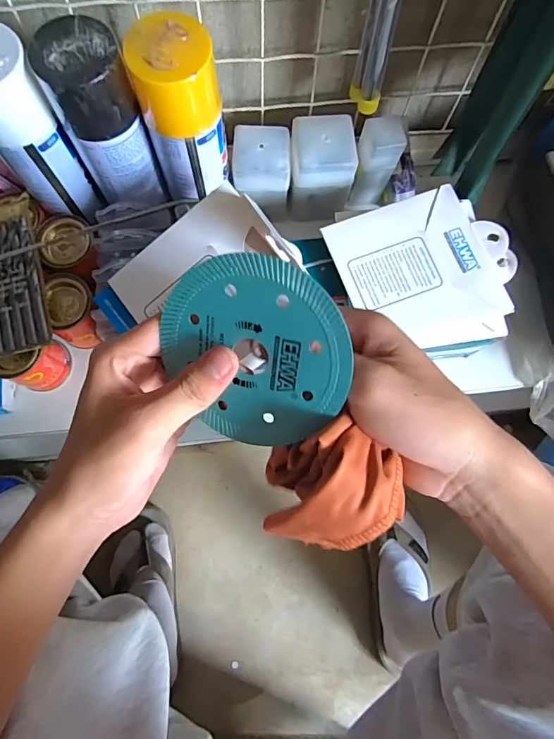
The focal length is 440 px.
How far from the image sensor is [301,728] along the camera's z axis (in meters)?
0.671

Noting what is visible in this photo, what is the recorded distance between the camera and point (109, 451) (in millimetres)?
220

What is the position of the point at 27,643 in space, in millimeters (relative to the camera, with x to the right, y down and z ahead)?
(-143, 158, 254)

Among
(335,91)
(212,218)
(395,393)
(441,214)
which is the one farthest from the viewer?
(335,91)

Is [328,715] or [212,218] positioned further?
[328,715]

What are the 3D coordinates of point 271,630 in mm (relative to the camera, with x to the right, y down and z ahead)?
(-10, 422, 715)

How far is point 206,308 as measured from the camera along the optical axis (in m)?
0.224

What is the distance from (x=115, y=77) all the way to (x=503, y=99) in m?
0.293

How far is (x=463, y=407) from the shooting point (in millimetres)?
215

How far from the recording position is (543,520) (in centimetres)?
22.3

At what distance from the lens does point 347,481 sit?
0.693 feet

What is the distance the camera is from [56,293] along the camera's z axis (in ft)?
1.379

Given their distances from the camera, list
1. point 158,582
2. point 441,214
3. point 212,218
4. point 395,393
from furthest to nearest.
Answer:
point 158,582 > point 441,214 > point 212,218 > point 395,393

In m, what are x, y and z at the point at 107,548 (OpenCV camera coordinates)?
(-0.282, 0.298, 0.733)

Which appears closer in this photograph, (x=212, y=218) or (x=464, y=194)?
(x=212, y=218)

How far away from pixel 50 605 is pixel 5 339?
24.2 centimetres

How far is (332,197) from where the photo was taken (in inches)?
18.54

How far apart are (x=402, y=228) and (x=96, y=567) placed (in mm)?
680

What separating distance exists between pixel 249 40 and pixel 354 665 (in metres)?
0.846

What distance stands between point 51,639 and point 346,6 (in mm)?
559

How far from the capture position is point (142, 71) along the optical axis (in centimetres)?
31.4

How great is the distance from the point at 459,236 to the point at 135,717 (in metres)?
0.481

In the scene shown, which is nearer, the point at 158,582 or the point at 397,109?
the point at 397,109
